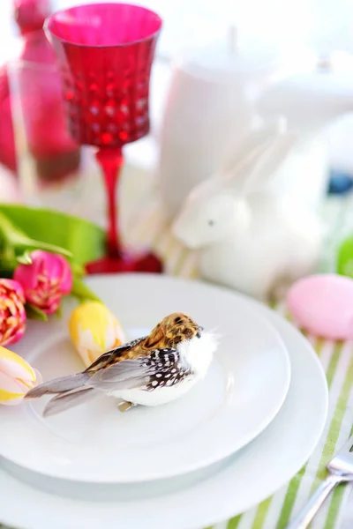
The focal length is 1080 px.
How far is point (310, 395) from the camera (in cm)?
65.4
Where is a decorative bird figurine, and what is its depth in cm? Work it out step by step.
Pixel: (139, 369)
Endpoints: (26, 399), (215, 341)
Apparent span = √((215 - 26)² + (399 - 341)²) = 198 px
True span ≈ 11.4 cm
Distance from the camera = focal length × true span / apparent span = 1080 × 11.4 / 198 = 62.2 cm
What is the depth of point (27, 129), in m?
0.90
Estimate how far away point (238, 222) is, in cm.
75.4
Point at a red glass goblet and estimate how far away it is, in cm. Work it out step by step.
Pixel: (108, 96)
Endpoints: (101, 3), (122, 271)
Apparent span = √((122 - 101)² + (271 - 3)²) = 269 px
True span ≈ 18.5 cm
Distance from the camera = focal length × true span / apparent span = 1080 × 18.5 / 269 = 74.3 cm
